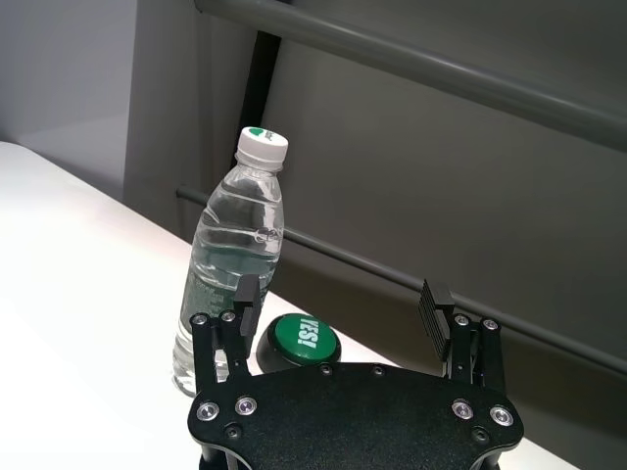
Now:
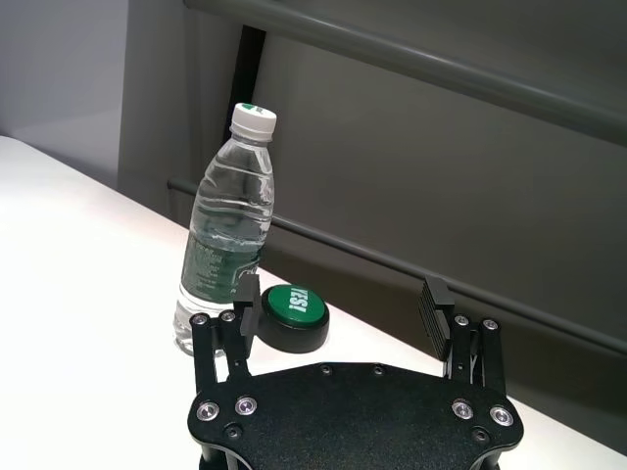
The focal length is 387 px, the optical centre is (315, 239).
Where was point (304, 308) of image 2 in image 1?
[313, 344]
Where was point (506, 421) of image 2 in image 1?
on the gripper
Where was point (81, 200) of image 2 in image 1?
[83, 212]
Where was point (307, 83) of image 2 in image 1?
[322, 91]
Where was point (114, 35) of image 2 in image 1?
[122, 40]
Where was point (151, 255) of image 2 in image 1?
[153, 274]
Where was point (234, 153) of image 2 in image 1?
[241, 181]
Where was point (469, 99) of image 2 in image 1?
[493, 111]
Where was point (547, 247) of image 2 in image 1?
[572, 268]
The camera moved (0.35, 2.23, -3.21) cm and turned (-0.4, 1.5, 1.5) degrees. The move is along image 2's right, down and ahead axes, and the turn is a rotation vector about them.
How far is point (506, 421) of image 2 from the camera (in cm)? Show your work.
In image 1: it moves with the camera, so can't triangulate
Estimated depth ≈ 10.0 cm
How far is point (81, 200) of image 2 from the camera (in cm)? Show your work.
In image 1: (83, 212)
Lens distortion: small
Corrected for the turn = (83, 212) rotated by (0.4, -1.5, -1.5) degrees = (68, 215)
Parallax in y = 215 − 200 = 15 px
Pixels from centre = 215 − 239 = -24 px
Depth = (focal length × move down − pixels from centre × move ahead) / parallax = (387 × 2.23 − (-24) × (-3.21)) / 15 = (863.01 − 77.04) / 15 = 785.97 / 15 = 52.4 cm
